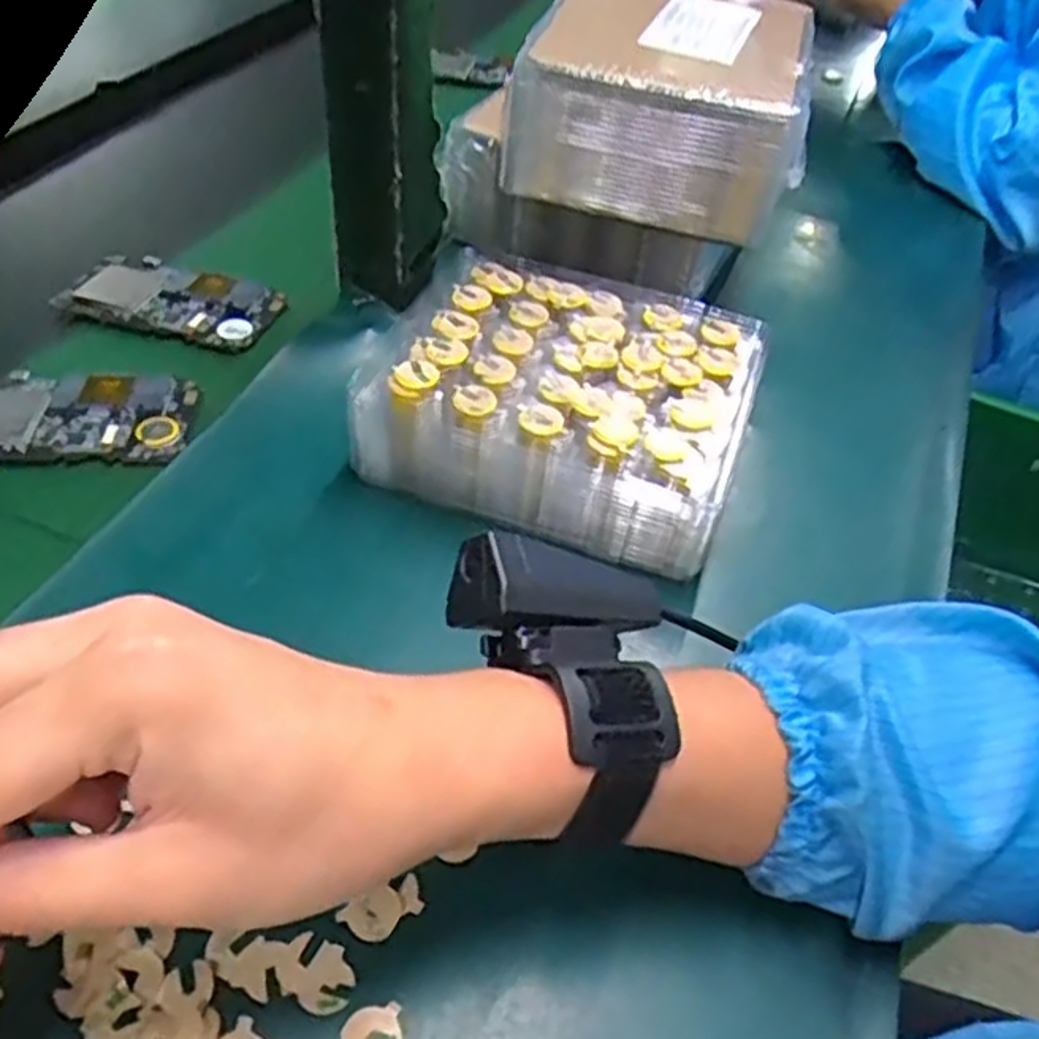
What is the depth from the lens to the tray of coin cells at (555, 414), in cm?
46.3
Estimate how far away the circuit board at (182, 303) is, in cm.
54.9
